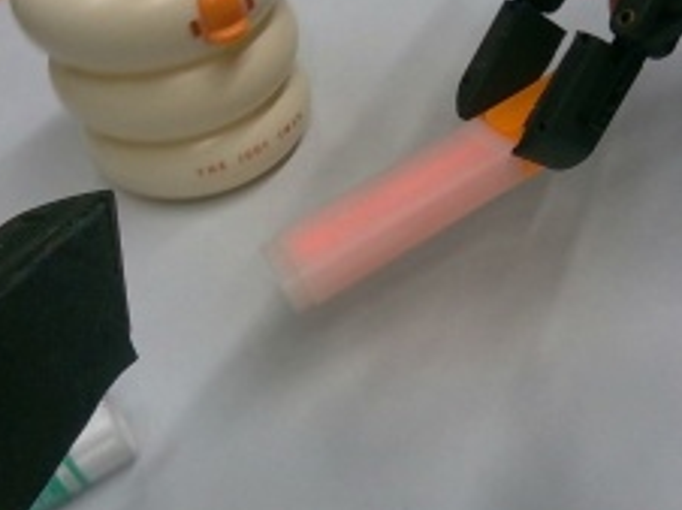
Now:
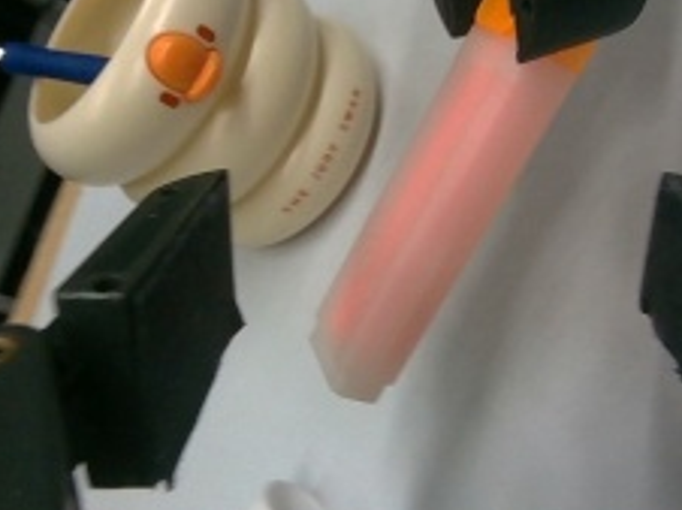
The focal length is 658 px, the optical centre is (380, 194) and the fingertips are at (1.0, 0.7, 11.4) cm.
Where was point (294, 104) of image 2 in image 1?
[260, 94]
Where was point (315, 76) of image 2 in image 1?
[280, 86]
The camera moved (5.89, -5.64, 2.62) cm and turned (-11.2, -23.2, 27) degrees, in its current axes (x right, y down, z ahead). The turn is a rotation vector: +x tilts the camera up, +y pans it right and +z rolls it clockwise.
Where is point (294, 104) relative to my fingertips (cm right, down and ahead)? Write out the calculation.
In image 1: (260, 94)
Lens distortion: small
With the camera's turn undone = (260, 94) rotated by (11.2, 23.2, -27) degrees = (456, -34)
Disparity in x = 456 - 294 = 162 px
Pixels from centre = 456 - 380 = 76 px
Depth = (focal length * move right - pixels from centre * move ahead) / disparity = (658 * 5.89 - 76 * 2.62) / 162 = (3875.62 - 199.12) / 162 = 3676.5 / 162 = 22.7 cm
Right of the camera = (x - centre x) * depth / focal length = (294 - 380) * 22.7 / 658 = -3.0 cm
Down from the camera = (y - centre y) * depth / focal length = (104 - 194) * 22.7 / 658 = -3.1 cm
Offset = (right, down, depth) - fingertips = (-3.0, -3.1, 22.7) - (1.0, 0.7, 11.4) = (-4.0, -3.8, 11.3) cm
Between the fingers? no
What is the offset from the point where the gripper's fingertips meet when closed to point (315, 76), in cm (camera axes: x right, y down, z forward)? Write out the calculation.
In image 1: (280, 86)
Lens distortion: small
With the camera's turn undone = (280, 86) rotated by (11.2, 23.2, -27) degrees = (470, -53)
Disparity in x = 470 - 315 = 155 px
Pixels from centre = 470 - 380 = 90 px
Depth = (focal length * move right - pixels from centre * move ahead) / disparity = (658 * 5.89 - 90 * 2.62) / 155 = (3875.62 - 235.8) / 155 = 3639.82 / 155 = 23.5 cm
Right of the camera = (x - centre x) * depth / focal length = (315 - 380) * 23.5 / 658 = -2.3 cm
Down from the camera = (y - centre y) * depth / focal length = (76 - 194) * 23.5 / 658 = -4.2 cm
Offset = (right, down, depth) - fingertips = (-2.3, -4.2, 23.5) - (1.0, 0.7, 11.4) = (-3.3, -4.9, 12.1) cm
Between the fingers? no
